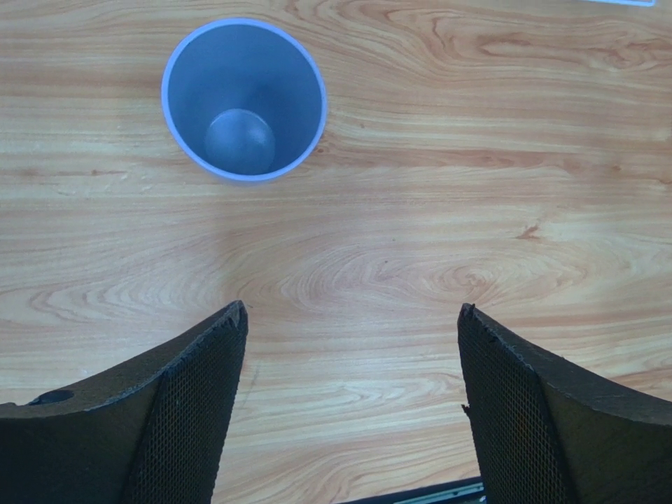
1. Estimate the distance from the camera to the point at (289, 295).
Approximately 33.5cm
2. Depth reading at the point at (470, 109)?
Approximately 36.8cm
3. Quick sanity check: the point at (472, 280) more than 49cm out from the camera?
No
